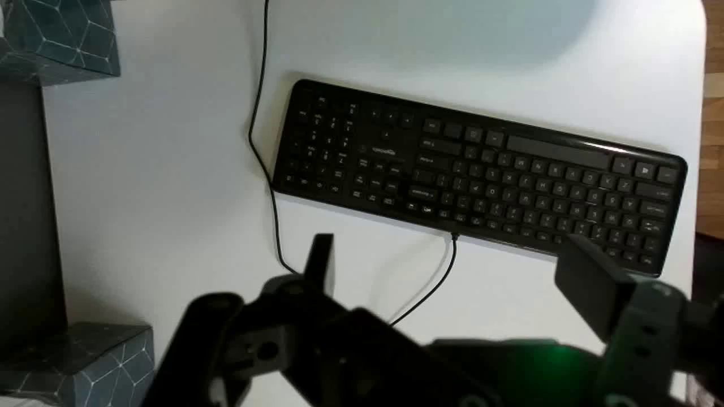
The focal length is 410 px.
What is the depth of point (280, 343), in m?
0.12
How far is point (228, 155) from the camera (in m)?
0.52
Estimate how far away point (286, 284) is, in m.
0.12
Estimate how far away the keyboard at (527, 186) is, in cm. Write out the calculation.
Real size ≈ 45.0 cm
Edge pixels: (282, 133), (675, 218)
Size in pixels = √((675 - 282)² + (218 - 133)²) = 402 px
Depth = focal length · real size / size in pixels = 410 · 45.0 / 402 = 45.9 cm
